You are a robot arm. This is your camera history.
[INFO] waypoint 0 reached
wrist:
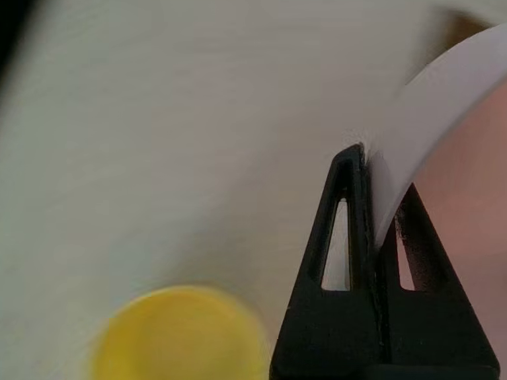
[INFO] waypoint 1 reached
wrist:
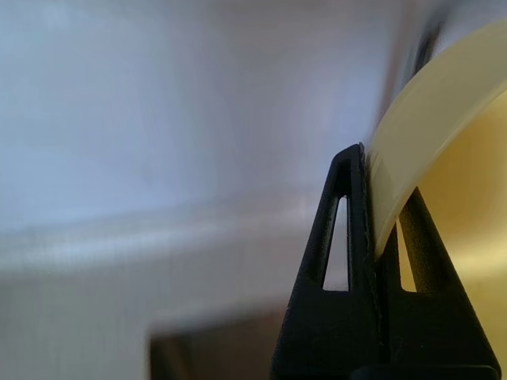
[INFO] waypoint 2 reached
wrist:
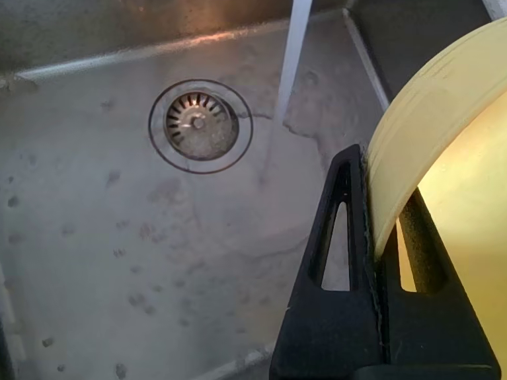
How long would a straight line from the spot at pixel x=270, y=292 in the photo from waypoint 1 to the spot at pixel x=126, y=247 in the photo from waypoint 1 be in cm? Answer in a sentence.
Measured in 3D, the distance from the spot at pixel x=270, y=292 in the photo from waypoint 1 to the spot at pixel x=126, y=247 in the photo from waypoint 1 is 16.8 centimeters.
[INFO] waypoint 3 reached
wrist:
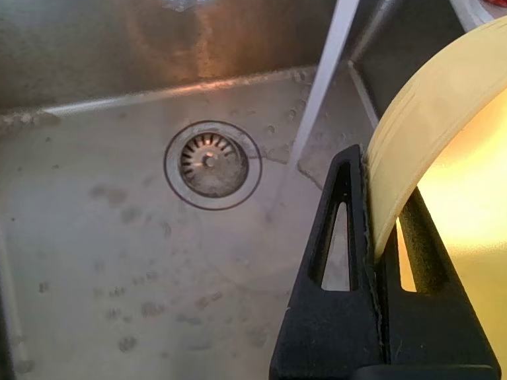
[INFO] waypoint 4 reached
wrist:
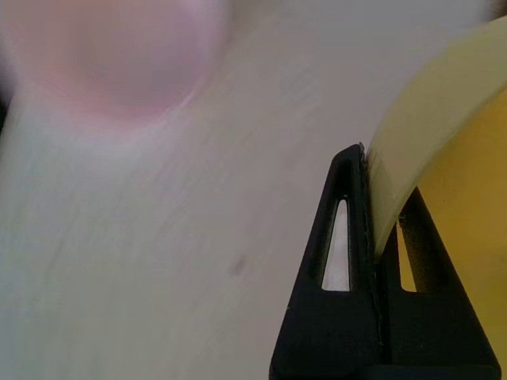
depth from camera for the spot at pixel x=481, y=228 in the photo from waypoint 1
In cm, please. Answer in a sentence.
The spot at pixel x=481, y=228 in the photo from waypoint 1 appears at a camera distance of 15.8 centimeters.
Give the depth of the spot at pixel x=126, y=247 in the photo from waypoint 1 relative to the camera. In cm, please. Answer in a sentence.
The spot at pixel x=126, y=247 in the photo from waypoint 1 has a depth from the camera of 51.4 centimeters.
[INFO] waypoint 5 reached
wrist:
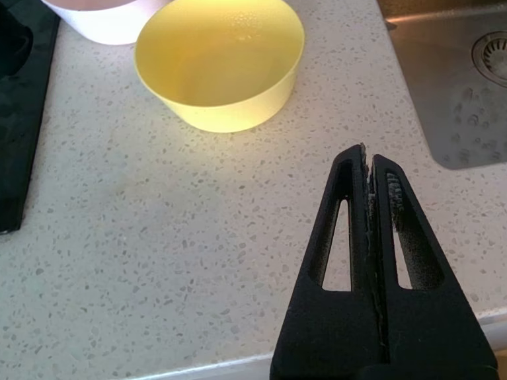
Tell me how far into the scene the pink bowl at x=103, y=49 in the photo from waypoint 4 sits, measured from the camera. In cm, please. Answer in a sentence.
The camera sees the pink bowl at x=103, y=49 in the photo from waypoint 4 at a depth of 29.1 centimeters.
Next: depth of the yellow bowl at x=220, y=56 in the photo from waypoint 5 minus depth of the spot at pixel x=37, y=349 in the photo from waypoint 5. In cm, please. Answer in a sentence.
The depth gap between the spot at pixel x=37, y=349 in the photo from waypoint 5 and the farther yellow bowl at x=220, y=56 in the photo from waypoint 5 is 8.5 centimeters.
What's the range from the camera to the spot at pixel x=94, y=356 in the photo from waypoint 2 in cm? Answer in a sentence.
The camera's distance to the spot at pixel x=94, y=356 in the photo from waypoint 2 comes out to 46.3 centimeters.
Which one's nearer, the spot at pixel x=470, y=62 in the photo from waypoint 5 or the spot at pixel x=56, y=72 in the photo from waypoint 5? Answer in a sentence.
In the comparison between the spot at pixel x=470, y=62 in the photo from waypoint 5 and the spot at pixel x=56, y=72 in the photo from waypoint 5, the closer to the camera is the spot at pixel x=56, y=72 in the photo from waypoint 5.
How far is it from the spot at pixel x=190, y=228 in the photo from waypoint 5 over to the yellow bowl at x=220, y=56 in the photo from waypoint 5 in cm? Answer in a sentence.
The distance from the spot at pixel x=190, y=228 in the photo from waypoint 5 to the yellow bowl at x=220, y=56 in the photo from waypoint 5 is 14.7 centimeters.
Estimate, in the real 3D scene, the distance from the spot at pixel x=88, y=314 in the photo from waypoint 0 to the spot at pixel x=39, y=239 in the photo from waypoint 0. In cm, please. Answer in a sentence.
As the crow flies, the spot at pixel x=88, y=314 in the photo from waypoint 0 to the spot at pixel x=39, y=239 in the photo from waypoint 0 is 6.5 centimeters.
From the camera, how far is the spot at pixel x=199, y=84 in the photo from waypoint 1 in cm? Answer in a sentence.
Along the camera's viewing axis, the spot at pixel x=199, y=84 in the photo from waypoint 1 is 40.0 centimeters out.
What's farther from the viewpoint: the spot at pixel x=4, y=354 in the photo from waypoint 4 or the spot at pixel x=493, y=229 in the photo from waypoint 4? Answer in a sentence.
Comparing how far the spot at pixel x=4, y=354 in the photo from waypoint 4 and the spot at pixel x=493, y=229 in the photo from waypoint 4 are from the camera, the farther is the spot at pixel x=4, y=354 in the photo from waypoint 4.
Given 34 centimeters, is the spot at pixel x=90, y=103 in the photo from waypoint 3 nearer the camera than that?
no
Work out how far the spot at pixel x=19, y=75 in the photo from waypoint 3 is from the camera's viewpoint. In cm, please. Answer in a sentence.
The spot at pixel x=19, y=75 in the photo from waypoint 3 sits 48.9 centimeters from the camera.
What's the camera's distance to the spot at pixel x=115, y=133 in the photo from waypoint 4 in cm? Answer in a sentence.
The spot at pixel x=115, y=133 in the photo from waypoint 4 has a depth from the camera of 29.9 centimeters.
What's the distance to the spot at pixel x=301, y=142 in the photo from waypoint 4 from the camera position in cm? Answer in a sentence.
The range from the camera to the spot at pixel x=301, y=142 in the photo from waypoint 4 is 29.8 centimeters.
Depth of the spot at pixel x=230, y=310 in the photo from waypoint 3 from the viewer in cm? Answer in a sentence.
The range from the camera to the spot at pixel x=230, y=310 in the photo from waypoint 3 is 50.4 centimeters.
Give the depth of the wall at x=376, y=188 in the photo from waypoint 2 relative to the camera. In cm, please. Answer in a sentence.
The distance from the camera to the wall at x=376, y=188 in the photo from waypoint 2 is 9.9 centimeters.
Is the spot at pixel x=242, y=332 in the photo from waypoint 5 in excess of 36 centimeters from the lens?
no
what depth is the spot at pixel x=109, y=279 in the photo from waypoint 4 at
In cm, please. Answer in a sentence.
The spot at pixel x=109, y=279 in the photo from waypoint 4 is at a depth of 30.4 centimeters.
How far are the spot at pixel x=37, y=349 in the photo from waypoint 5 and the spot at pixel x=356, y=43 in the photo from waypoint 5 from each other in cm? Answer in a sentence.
The distance separating the spot at pixel x=37, y=349 in the photo from waypoint 5 and the spot at pixel x=356, y=43 in the photo from waypoint 5 is roughly 31.1 centimeters.
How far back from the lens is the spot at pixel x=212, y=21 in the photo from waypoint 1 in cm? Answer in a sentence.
From the lens, the spot at pixel x=212, y=21 in the photo from waypoint 1 is about 36.5 centimeters away.
